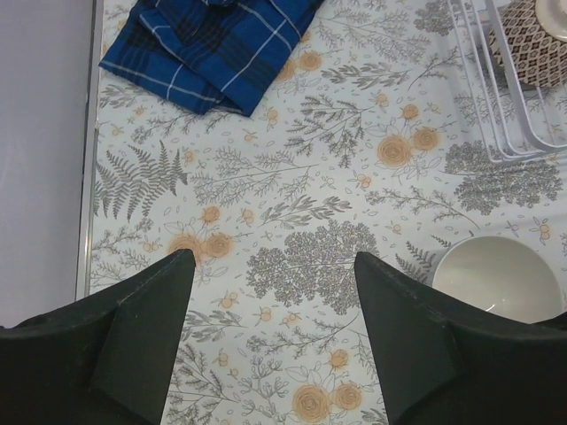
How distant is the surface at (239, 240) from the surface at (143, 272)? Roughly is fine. 12 inches.
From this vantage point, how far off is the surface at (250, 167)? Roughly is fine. 17 inches.
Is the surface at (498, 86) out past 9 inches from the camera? Yes.
